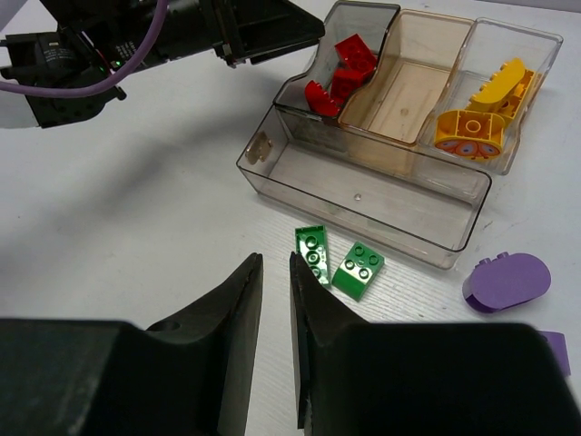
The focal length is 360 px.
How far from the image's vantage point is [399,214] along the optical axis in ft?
1.210

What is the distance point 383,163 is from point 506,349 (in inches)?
14.32

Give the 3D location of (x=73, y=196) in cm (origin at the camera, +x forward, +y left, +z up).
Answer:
(49.0, 30.3, 3.7)

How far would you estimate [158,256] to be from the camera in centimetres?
42.1

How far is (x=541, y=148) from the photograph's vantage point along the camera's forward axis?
35.8cm

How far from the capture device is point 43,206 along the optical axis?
1.631 feet

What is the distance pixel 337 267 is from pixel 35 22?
76.7 centimetres

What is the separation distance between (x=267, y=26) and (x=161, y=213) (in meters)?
0.249

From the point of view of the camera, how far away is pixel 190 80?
518mm

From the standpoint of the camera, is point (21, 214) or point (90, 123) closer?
point (21, 214)

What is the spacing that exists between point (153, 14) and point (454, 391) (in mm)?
339

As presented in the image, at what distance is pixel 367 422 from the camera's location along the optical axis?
2.8 centimetres

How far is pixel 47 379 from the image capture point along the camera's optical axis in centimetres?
3.0

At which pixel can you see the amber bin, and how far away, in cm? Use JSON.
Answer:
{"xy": [405, 91], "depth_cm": 42.1}

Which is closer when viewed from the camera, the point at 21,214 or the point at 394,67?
the point at 394,67

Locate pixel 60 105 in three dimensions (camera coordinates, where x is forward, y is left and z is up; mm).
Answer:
(326, 214, 109)

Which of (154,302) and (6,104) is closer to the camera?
(6,104)

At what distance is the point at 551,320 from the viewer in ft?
0.990
